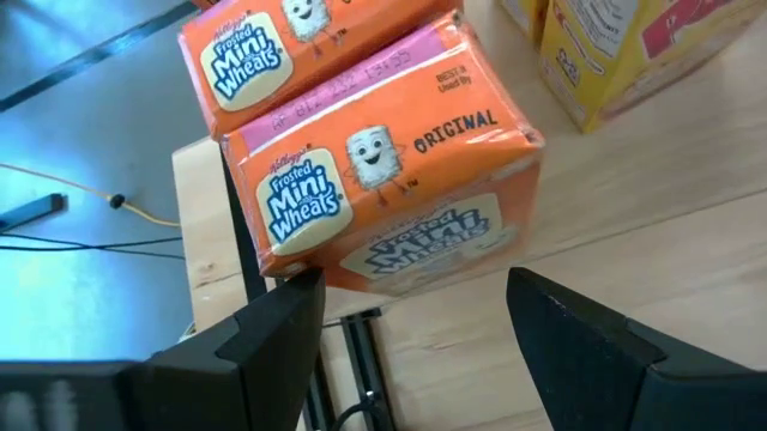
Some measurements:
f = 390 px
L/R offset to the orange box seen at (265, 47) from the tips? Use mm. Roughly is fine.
left: 39
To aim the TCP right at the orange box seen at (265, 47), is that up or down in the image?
up
